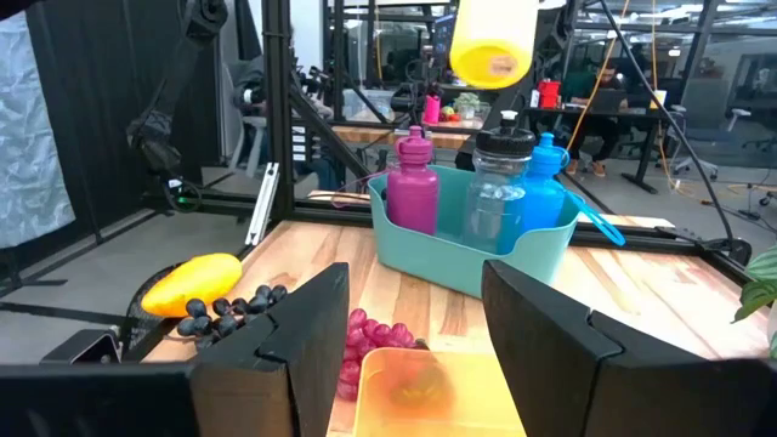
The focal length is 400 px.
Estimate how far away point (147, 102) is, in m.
2.779
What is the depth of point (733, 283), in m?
0.571
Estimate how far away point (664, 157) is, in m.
4.138
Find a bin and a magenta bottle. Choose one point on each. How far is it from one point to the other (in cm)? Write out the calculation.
Bin: pixel (427, 259), depth ≈ 51.7 cm
Magenta bottle: pixel (413, 182), depth ≈ 52.5 cm
Gap in the image plane ≈ 10.2 cm
Depth gap = 52.5 - 51.7 = 0.8 cm
Distance = sqrt(gap in the image plane^2 + depth gap^2) = sqrt(10.2^2 + 0.8^2) = 10.2 cm
